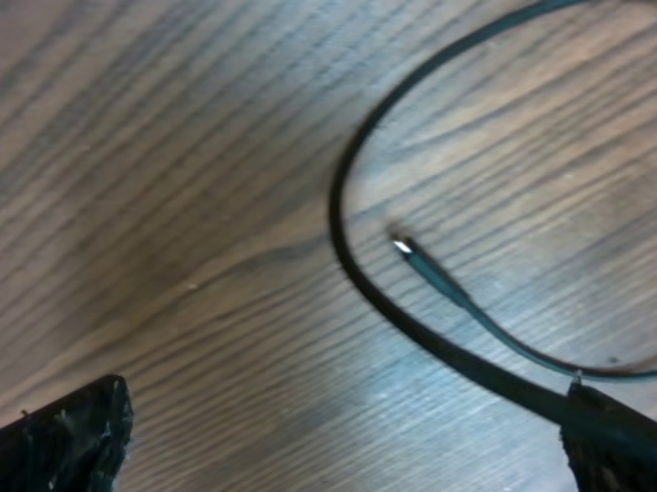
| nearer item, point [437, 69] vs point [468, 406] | point [437, 69] |
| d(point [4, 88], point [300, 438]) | 165 millimeters |
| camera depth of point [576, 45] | 150 millimeters |
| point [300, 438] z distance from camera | 187 millimeters |
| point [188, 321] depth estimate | 171 millimeters |
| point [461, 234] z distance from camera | 167 millimeters |
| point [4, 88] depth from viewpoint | 147 millimeters |
